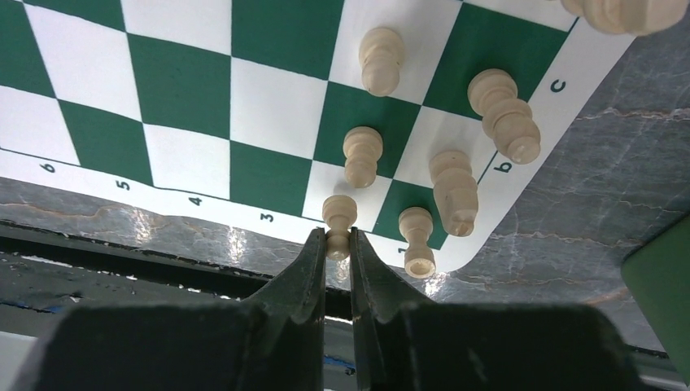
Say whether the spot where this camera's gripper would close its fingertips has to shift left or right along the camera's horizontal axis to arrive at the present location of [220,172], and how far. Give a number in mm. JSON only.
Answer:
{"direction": "left", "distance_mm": 56}

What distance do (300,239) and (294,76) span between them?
0.09 meters

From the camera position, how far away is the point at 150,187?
176mm

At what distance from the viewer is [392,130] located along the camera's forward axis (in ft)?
0.47

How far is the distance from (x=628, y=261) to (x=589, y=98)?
0.10m

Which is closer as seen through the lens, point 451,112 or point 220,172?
point 451,112

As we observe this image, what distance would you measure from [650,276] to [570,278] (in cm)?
3.6

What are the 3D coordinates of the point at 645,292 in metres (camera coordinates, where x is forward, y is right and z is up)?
(0.165, 0.144, -0.046)

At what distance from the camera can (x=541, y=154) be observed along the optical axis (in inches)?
5.69

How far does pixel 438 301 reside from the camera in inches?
8.65

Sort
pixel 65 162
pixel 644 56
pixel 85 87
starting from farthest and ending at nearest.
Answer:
pixel 65 162
pixel 85 87
pixel 644 56

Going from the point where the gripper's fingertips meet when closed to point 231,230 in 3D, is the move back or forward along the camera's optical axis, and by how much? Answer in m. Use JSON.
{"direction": "forward", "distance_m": 0.043}

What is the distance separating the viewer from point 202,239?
20.1 centimetres

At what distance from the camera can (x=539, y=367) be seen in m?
0.03

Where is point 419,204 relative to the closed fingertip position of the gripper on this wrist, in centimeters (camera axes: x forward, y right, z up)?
(1.8, 3.8, 1.4)

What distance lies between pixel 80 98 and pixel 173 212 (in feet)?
0.22

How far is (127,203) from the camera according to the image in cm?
18.5

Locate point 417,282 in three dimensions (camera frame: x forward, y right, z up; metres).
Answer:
(0.208, 0.044, -0.051)

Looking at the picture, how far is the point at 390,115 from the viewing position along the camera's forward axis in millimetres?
139

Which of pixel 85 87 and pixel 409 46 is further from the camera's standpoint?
pixel 85 87

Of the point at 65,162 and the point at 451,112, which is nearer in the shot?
the point at 451,112

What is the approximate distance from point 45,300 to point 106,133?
187 millimetres

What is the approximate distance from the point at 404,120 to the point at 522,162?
52 mm

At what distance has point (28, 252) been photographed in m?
0.23

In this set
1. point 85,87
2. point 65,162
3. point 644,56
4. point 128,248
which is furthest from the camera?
point 128,248

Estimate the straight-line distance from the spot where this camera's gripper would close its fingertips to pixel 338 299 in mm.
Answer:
97

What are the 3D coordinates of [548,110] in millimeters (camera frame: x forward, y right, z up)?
(132, 77, 32)
